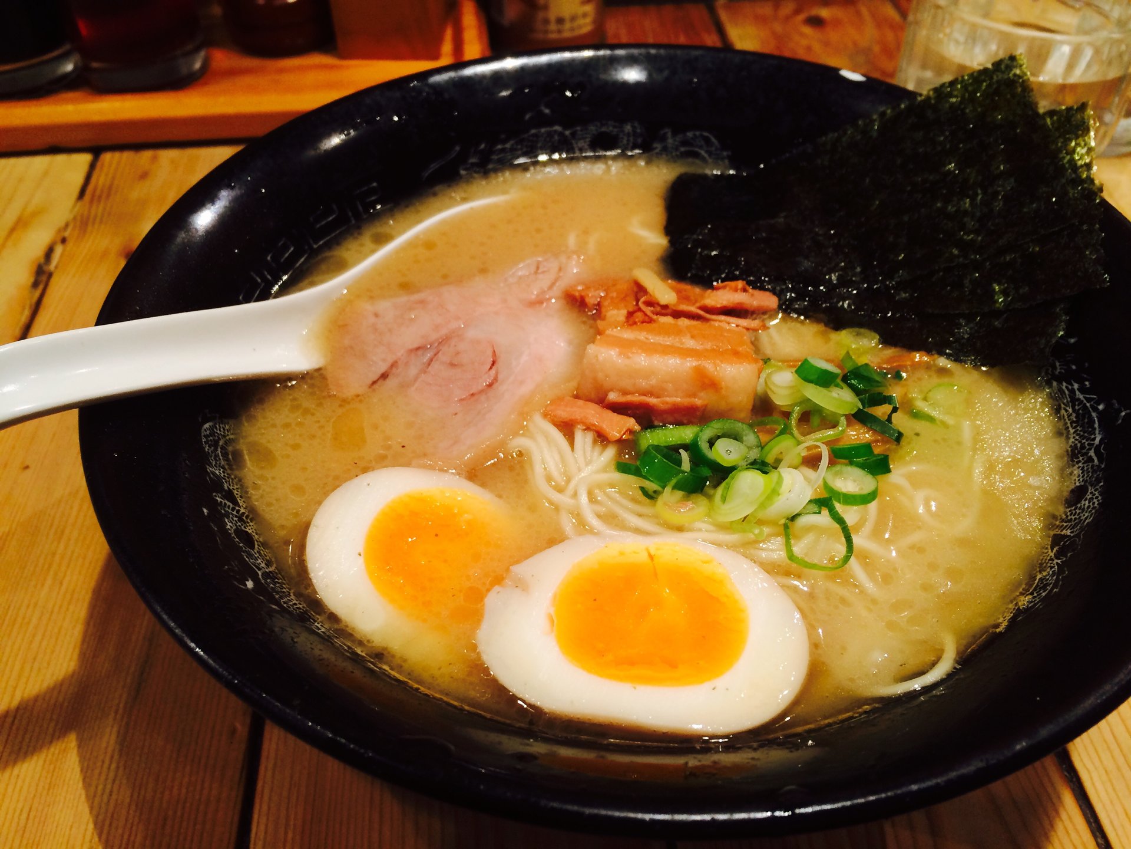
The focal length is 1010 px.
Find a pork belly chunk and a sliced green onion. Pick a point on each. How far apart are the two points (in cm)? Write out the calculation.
Pork belly chunk: at (672, 370), depth ≈ 20.0 cm
Sliced green onion: at (843, 533), depth ≈ 18.8 cm
Offset across the image ≈ 4.3 cm
Depth offset = 20.0 − 18.8 = 1.2 cm
Distance = √(offset across the image² + depth offset²) = √(4.3² + 1.2²) = 4.5 cm
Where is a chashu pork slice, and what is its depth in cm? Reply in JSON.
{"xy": [464, 354], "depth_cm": 21.6}
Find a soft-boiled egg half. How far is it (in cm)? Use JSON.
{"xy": [646, 634], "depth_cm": 16.3}
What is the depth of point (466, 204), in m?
0.25
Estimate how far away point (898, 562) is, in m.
0.19
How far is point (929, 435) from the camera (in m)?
0.21
